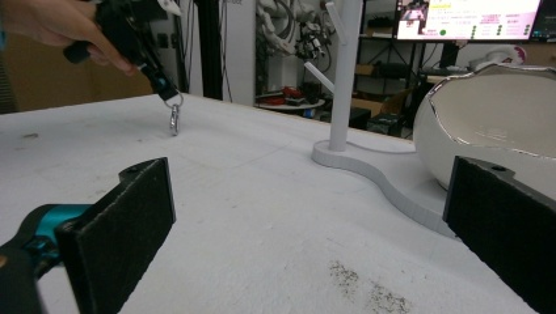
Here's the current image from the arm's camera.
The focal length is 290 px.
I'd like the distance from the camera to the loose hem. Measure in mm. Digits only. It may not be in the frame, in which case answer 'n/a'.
n/a
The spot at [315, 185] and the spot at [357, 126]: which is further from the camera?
spot at [357, 126]
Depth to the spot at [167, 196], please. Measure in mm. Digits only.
87
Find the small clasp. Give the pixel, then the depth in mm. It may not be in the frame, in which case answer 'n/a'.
[175, 121], 423mm
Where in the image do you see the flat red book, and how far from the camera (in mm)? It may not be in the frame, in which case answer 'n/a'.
n/a
